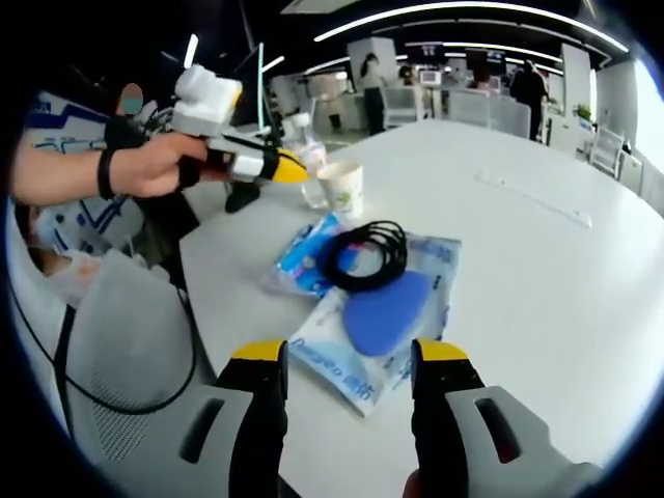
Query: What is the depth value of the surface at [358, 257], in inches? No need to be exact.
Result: Roughly 11in
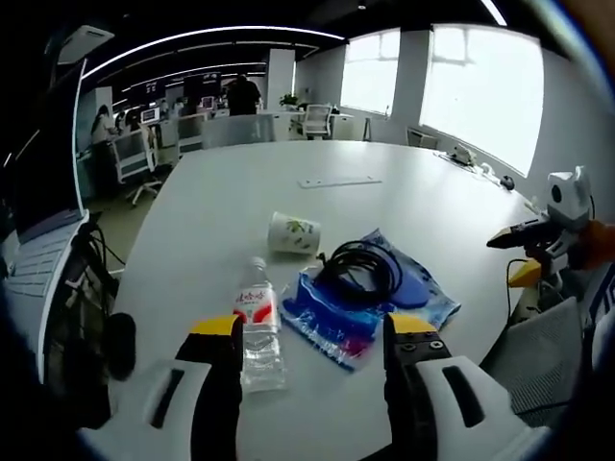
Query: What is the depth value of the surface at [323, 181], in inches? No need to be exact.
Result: Roughly 24in
